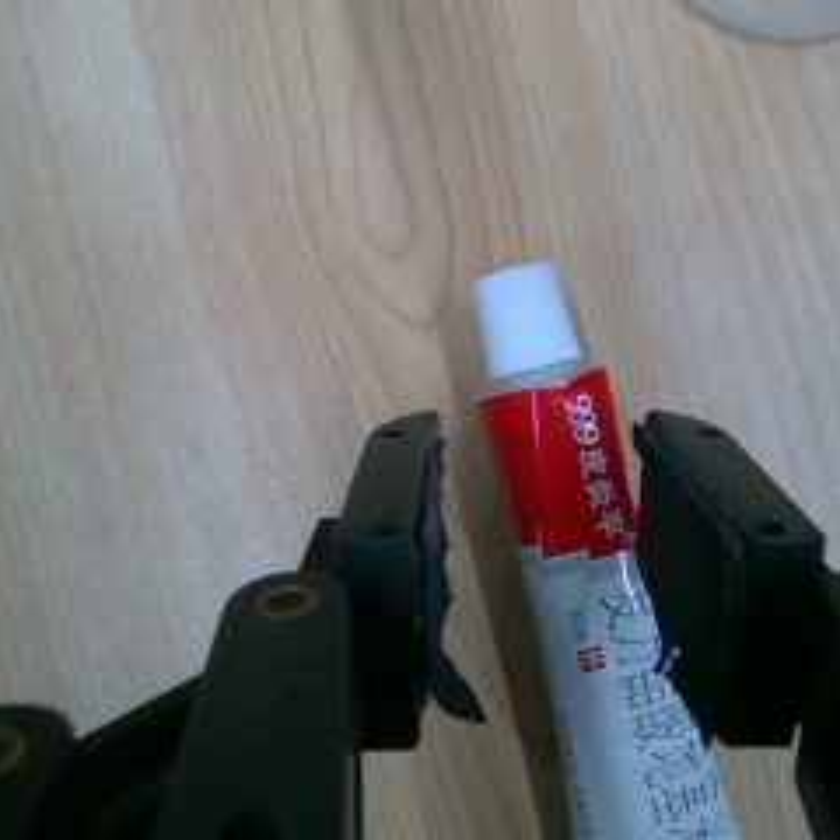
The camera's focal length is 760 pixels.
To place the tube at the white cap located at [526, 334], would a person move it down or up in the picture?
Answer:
up
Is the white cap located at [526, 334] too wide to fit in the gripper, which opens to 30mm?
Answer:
No.
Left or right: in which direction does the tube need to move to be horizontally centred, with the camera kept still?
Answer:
left
